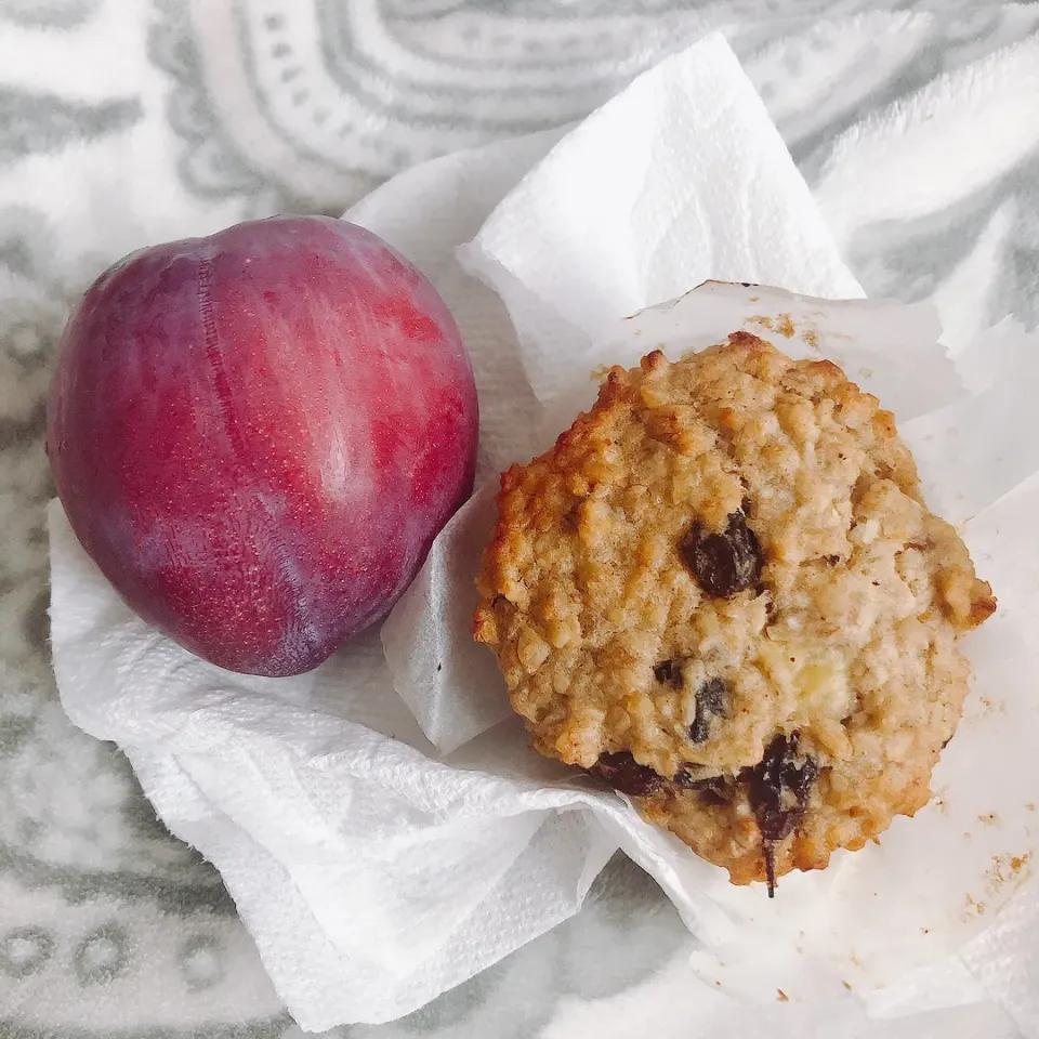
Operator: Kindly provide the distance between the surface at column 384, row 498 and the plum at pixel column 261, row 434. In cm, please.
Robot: 2
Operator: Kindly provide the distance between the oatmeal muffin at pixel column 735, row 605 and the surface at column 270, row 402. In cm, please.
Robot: 7
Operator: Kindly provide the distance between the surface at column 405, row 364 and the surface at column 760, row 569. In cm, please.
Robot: 5
